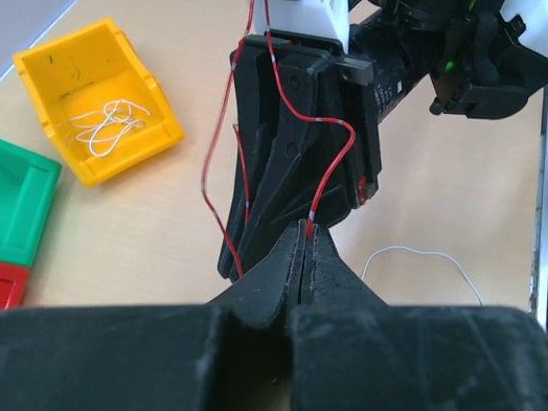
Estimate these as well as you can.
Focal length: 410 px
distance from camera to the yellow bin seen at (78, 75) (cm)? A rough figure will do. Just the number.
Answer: 52
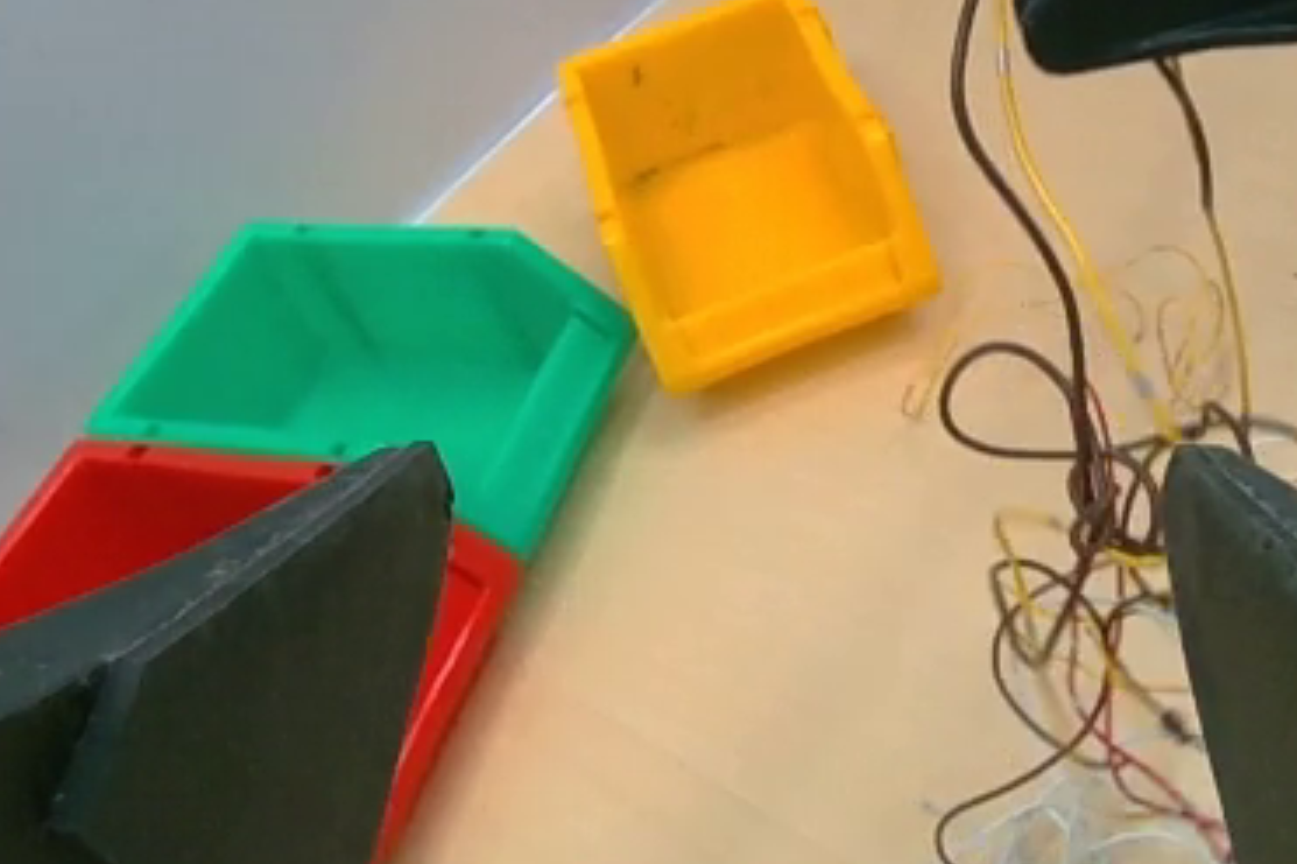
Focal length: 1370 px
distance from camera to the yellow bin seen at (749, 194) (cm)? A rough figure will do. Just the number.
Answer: 66
